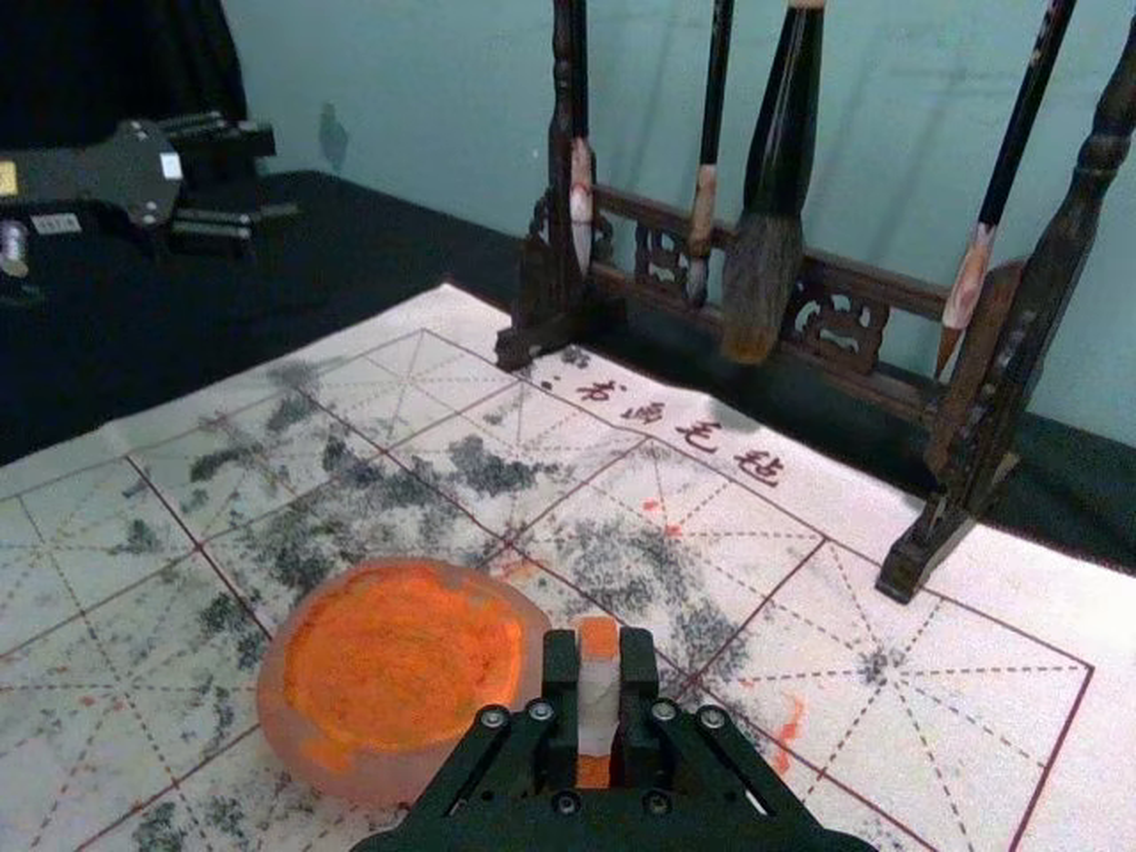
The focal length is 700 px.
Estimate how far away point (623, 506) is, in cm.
32.0
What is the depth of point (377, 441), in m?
0.377
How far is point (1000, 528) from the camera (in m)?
0.302
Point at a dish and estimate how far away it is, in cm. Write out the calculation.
Pixel: (519, 615)
Edges: (284, 762), (500, 580)
Apparent span = √((500 − 284)² + (762 − 580)²) = 282 px
True span ≈ 9.1 cm
Distance = focal length × true span ÷ apparent span = 700 × 9.1 ÷ 282 = 22.6 cm
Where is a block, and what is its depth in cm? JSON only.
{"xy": [597, 700], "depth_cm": 15.7}
